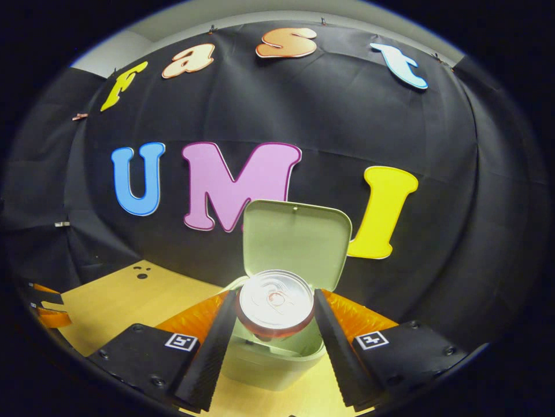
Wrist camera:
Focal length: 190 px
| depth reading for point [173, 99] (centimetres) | 44.7 |
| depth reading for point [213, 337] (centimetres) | 7.0 |
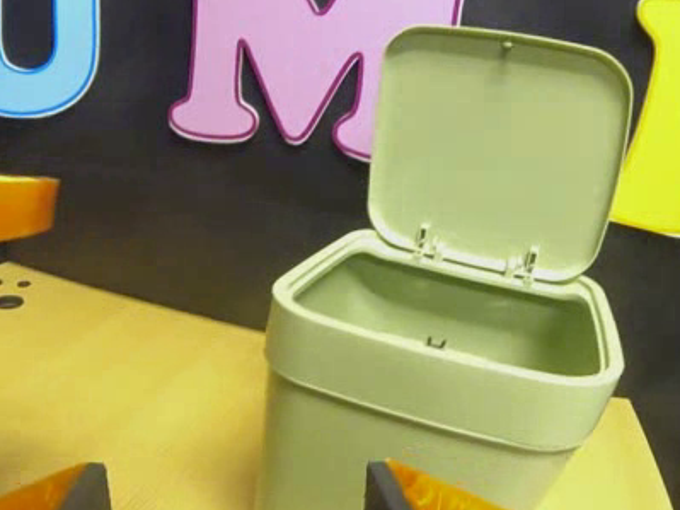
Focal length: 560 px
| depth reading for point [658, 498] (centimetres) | 49.4 |
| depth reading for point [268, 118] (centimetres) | 61.4 |
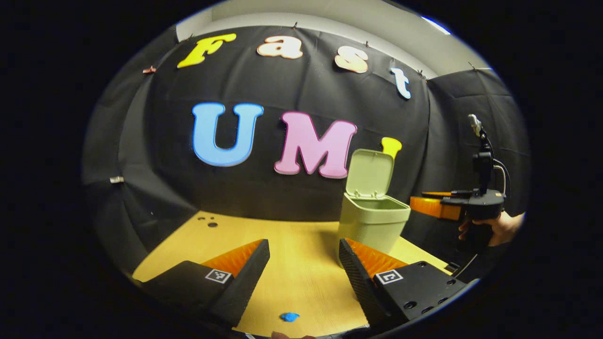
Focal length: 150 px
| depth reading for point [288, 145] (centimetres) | 61.8 |
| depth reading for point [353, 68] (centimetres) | 57.4 |
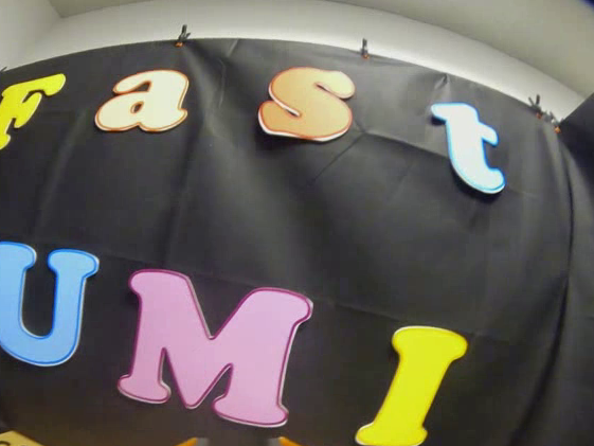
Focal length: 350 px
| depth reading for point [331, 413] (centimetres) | 55.0 |
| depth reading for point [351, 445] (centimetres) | 53.7 |
